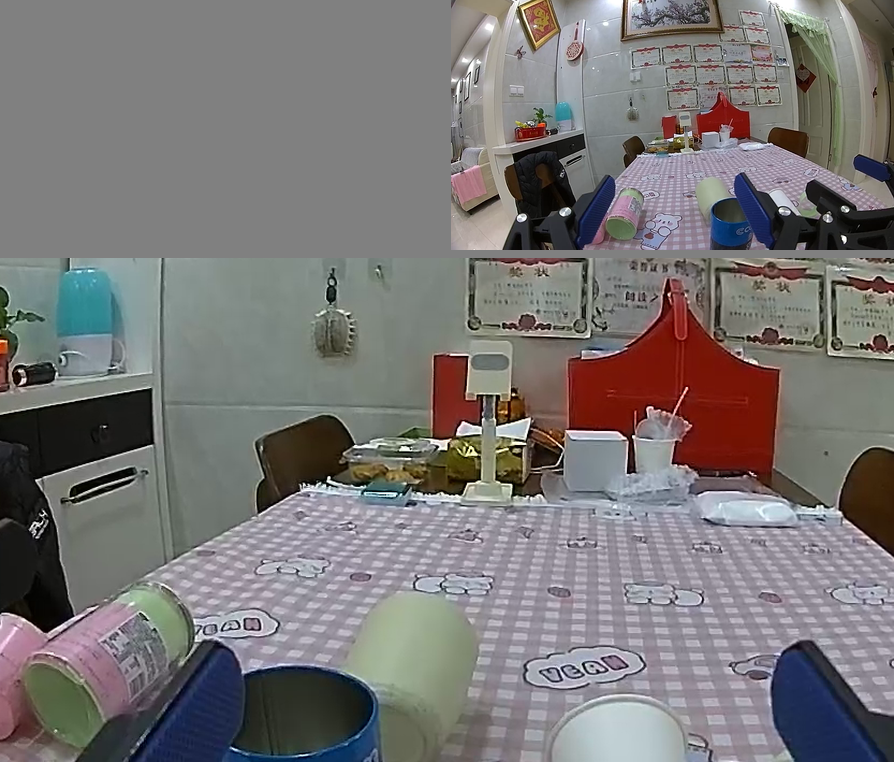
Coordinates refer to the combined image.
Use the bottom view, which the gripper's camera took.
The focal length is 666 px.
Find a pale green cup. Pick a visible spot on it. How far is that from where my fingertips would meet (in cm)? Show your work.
Where the fingertips would meet: at (510, 644), depth ≈ 12.9 cm
Pale green cup: at (418, 688), depth ≈ 33.6 cm
Forward = object depth − fingertip depth = 33.6 − 12.9 = 20.7 cm
Right of the fingertips ≈ -4.7 cm
Down from the fingertips ≈ 8.4 cm
Straight-line distance = √(forward² + right² + down²) = √(20.7² + (-4.7)² + 8.4²) = 22.8 cm
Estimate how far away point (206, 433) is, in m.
1.599
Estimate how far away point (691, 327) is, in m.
1.200
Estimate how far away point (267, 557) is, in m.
0.702
